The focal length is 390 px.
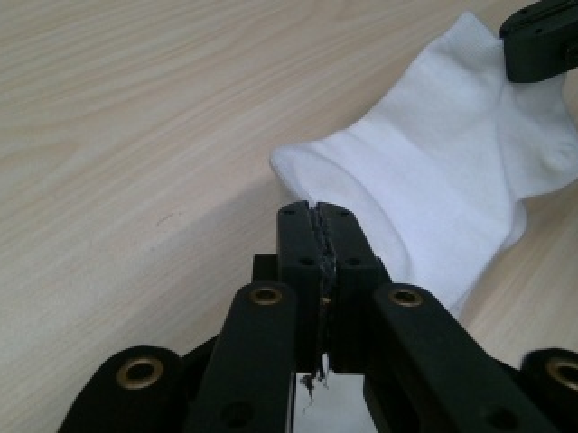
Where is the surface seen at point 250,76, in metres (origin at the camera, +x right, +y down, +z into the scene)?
(-0.023, -0.084, 0.234)

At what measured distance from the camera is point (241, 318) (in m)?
0.066

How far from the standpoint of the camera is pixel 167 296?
0.513 ft

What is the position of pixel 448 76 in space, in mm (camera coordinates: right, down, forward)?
(72, -63, 177)

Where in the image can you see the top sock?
[439, 170]

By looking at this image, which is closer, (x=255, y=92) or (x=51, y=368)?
(x=51, y=368)

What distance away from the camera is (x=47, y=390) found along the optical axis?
13.2 cm

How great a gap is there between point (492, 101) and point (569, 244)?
99 mm

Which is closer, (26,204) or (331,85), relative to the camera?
(26,204)

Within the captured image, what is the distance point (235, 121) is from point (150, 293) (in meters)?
0.104

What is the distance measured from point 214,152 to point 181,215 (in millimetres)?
40

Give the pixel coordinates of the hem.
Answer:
(331, 183)

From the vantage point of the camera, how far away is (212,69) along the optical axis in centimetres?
23.1

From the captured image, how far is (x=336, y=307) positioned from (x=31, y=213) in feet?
0.481

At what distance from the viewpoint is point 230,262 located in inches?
6.68

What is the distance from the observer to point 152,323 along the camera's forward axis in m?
0.150

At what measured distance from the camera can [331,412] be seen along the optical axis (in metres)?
0.139

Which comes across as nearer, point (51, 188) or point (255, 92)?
point (51, 188)

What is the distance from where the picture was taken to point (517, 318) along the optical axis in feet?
0.607
